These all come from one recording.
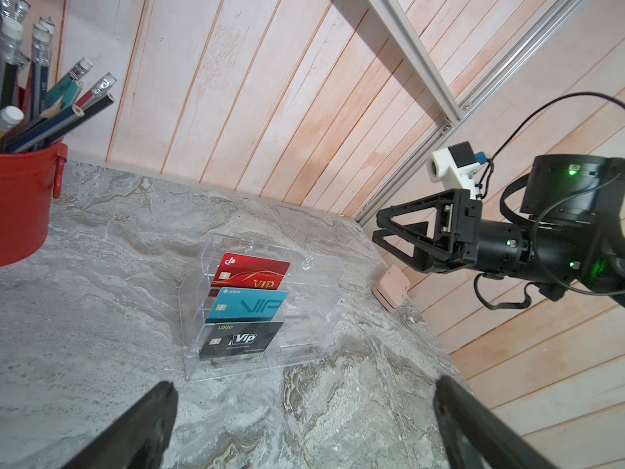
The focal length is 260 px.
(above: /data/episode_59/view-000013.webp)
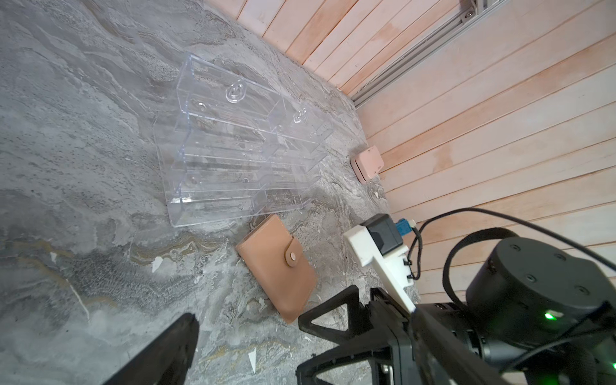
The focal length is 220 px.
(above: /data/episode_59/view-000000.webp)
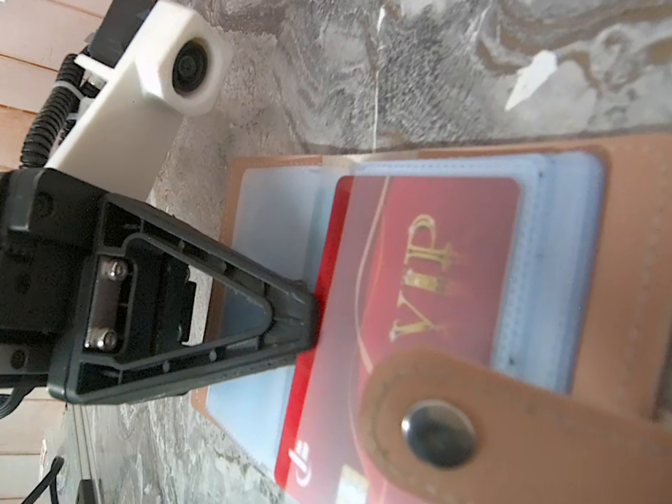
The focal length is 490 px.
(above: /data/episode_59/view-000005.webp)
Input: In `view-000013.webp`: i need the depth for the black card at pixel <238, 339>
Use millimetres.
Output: Close to 279 mm.
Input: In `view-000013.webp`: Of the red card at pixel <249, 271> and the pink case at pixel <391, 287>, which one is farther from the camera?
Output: The pink case, by depth.
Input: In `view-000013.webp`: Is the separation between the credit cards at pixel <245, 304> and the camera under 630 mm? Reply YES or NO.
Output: YES
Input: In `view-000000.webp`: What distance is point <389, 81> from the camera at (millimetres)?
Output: It's roughly 700 mm from the lens.
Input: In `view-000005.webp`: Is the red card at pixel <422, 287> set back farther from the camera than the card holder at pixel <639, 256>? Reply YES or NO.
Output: YES
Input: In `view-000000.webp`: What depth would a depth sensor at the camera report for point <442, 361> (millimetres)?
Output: That's 72 mm.
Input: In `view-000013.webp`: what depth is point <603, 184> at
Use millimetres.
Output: Roughly 239 mm.
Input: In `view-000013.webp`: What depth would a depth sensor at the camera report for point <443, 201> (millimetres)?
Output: That's 260 mm.
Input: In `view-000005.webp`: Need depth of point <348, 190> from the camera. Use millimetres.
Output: Approximately 142 mm.
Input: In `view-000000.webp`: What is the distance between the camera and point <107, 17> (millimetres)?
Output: 226 mm or so.
